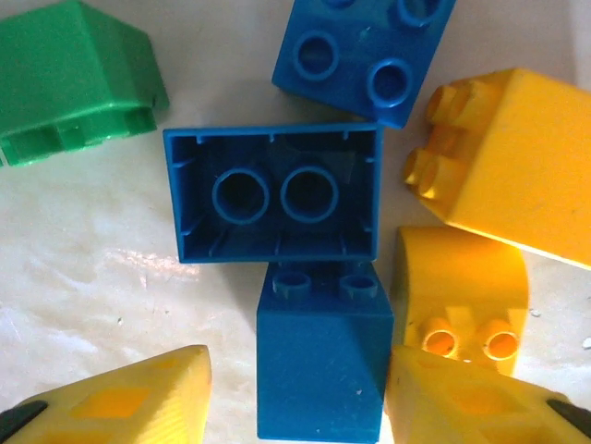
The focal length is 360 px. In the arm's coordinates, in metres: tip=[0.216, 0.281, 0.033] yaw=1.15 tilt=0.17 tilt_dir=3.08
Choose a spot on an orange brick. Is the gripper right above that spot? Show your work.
Orange brick: at (457, 287)
Going straight down, the gripper lands at: (298, 363)
Error right in the image ~ 0.041 m
Error up in the image ~ 0.018 m
Image right, in the arm's axes = (cos(yaw), sin(yaw)) = (cos(1.15), sin(1.15)) = (0.408, 0.913)
Image up, in the arm's axes = (-sin(yaw), cos(yaw)) = (-0.913, 0.408)
Move = error right * image right + error up * image up = 0.041 * (0.408, 0.913) + 0.018 * (-0.913, 0.408) = (0.000, 0.045) m
Goal = tip + move = (0.216, 0.281) + (0.000, 0.045) = (0.216, 0.326) m
Distance to move = sqrt(0.000**2 + 0.045**2) = 0.045 m
Lined up (within 0.02 m)? 0.045 >= 0.02, so no
